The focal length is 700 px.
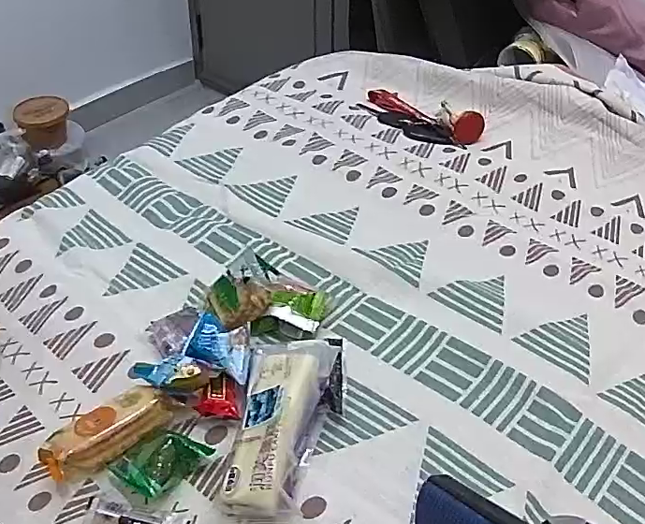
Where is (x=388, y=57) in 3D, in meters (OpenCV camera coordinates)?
(0.094, -0.274, 0.916)

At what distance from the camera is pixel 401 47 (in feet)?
3.27

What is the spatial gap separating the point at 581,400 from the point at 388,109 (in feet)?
1.51

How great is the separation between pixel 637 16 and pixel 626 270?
1.788 feet

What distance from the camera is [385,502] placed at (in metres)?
0.41

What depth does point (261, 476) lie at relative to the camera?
0.39 metres

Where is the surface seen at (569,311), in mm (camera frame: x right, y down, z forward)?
(206, 37, 554)

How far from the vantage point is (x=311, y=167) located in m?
0.73

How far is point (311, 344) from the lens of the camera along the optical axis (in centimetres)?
49.2

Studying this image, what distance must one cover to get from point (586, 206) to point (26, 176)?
3.949 feet

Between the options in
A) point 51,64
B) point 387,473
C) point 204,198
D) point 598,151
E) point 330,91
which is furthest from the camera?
point 51,64

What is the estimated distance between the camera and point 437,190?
702mm

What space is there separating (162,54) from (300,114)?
1.18 metres

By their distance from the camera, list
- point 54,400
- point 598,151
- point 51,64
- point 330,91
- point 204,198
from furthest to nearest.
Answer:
point 51,64, point 330,91, point 598,151, point 204,198, point 54,400

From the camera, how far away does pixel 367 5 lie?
1.07 metres

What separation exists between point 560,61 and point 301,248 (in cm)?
55.7

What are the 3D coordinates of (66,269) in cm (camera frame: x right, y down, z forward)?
(-22.9, 0.6, 60.1)

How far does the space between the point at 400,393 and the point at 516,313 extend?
130 millimetres

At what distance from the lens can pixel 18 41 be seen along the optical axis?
1.49 meters

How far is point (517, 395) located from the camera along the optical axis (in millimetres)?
483

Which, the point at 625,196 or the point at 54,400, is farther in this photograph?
the point at 625,196

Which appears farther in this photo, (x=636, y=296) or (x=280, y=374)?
(x=636, y=296)

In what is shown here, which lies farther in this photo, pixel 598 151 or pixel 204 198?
pixel 598 151
